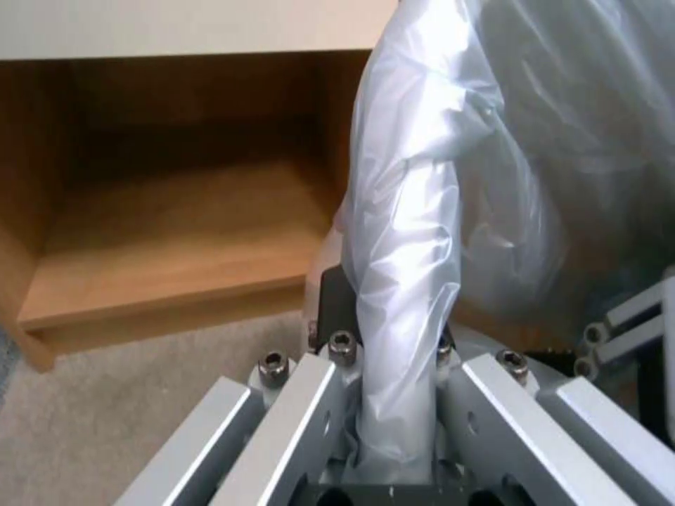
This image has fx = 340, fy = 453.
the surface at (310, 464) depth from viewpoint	8 centimeters
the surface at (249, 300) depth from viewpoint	45 centimeters
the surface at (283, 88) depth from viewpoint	62 centimeters
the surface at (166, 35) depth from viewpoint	23 centimeters
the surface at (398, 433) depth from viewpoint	9 centimeters
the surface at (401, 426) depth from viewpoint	9 centimeters
